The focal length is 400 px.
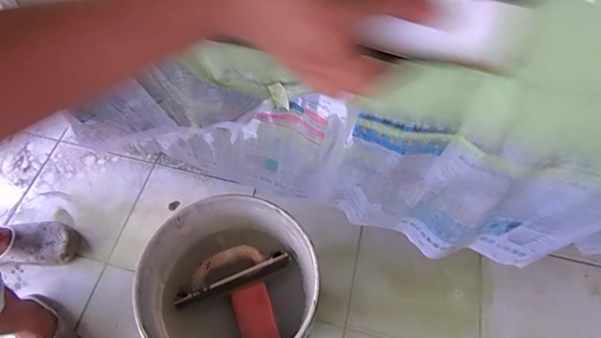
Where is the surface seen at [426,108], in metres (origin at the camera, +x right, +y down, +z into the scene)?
(0.136, -0.066, 0.443)

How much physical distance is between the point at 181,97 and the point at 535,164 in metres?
0.426

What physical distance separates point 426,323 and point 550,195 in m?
0.568

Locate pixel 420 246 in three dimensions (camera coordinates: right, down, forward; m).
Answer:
(0.204, 0.132, 0.692)

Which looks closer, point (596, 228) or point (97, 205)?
point (596, 228)

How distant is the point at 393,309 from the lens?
999 millimetres

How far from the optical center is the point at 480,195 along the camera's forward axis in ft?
1.740

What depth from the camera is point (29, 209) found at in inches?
41.50

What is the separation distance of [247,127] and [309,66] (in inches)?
12.34

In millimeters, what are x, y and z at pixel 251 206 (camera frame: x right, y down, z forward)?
(-92, 69, 744)

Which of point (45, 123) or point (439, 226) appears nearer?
point (439, 226)

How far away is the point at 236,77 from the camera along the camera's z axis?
467 mm

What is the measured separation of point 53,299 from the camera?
0.929 meters

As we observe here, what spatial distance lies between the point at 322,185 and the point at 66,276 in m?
0.760

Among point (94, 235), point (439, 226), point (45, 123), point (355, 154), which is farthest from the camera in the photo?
point (45, 123)

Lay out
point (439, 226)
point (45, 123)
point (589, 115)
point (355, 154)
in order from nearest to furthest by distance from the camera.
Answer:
point (589, 115)
point (355, 154)
point (439, 226)
point (45, 123)

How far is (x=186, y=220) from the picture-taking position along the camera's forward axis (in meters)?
0.728

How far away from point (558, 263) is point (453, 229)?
26.97 inches

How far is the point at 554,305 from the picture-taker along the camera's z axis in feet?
3.413

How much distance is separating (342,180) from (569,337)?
79.2 centimetres

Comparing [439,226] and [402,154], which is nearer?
[402,154]

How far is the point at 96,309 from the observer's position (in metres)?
0.941

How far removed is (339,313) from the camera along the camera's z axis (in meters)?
0.971
